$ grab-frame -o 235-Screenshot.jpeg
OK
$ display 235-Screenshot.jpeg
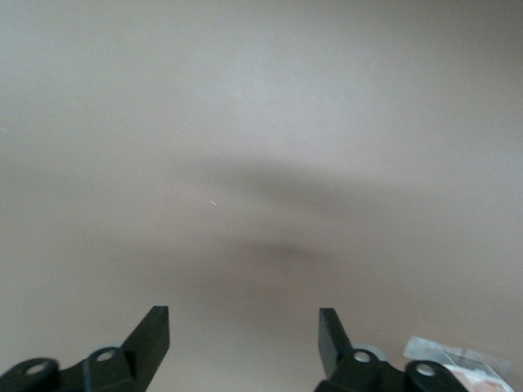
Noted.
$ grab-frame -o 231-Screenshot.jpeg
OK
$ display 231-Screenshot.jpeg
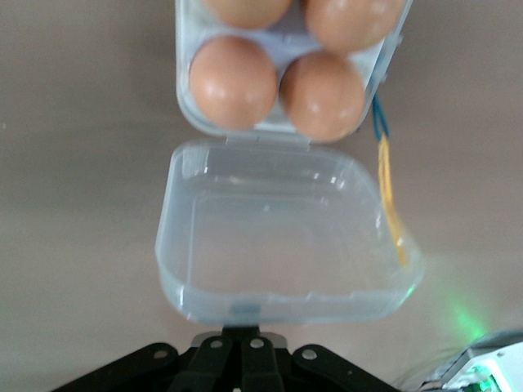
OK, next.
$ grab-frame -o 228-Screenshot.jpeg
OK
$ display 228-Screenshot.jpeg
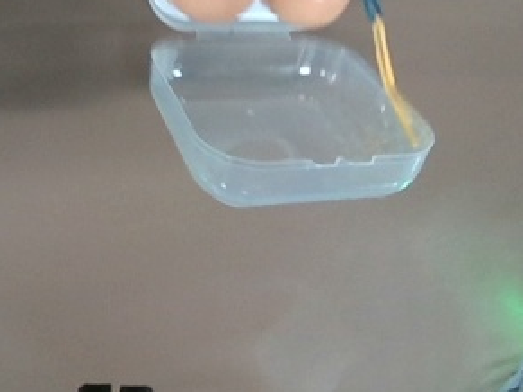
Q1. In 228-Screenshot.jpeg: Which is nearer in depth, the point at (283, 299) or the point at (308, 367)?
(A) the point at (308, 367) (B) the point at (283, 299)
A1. (B) the point at (283, 299)

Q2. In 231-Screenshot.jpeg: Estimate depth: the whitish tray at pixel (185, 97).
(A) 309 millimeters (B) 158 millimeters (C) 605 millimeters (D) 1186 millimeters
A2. (B) 158 millimeters

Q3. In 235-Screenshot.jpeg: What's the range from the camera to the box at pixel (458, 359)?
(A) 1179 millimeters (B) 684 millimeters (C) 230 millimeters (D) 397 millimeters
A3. (D) 397 millimeters

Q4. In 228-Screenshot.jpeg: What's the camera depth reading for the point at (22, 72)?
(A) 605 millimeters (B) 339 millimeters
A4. (B) 339 millimeters

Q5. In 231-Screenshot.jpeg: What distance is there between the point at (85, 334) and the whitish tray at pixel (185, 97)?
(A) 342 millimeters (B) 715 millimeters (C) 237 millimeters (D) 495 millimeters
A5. (A) 342 millimeters

